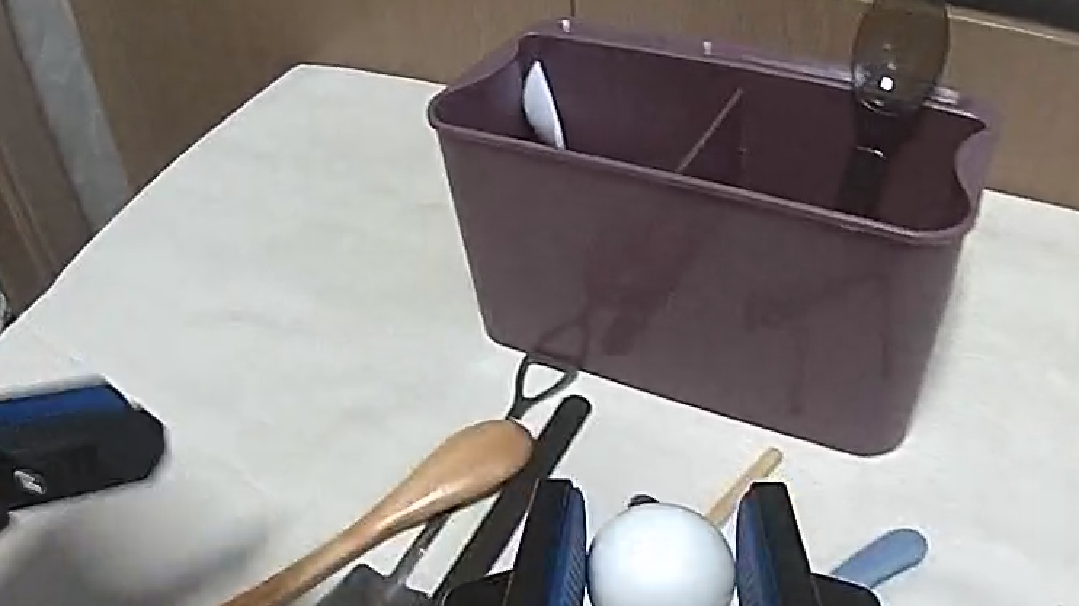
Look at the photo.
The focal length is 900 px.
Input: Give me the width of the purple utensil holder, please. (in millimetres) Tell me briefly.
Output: I'd say 178 millimetres.
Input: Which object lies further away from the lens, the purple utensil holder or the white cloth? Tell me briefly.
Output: The white cloth is further.
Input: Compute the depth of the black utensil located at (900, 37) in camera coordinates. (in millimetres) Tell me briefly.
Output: 293 millimetres or so.
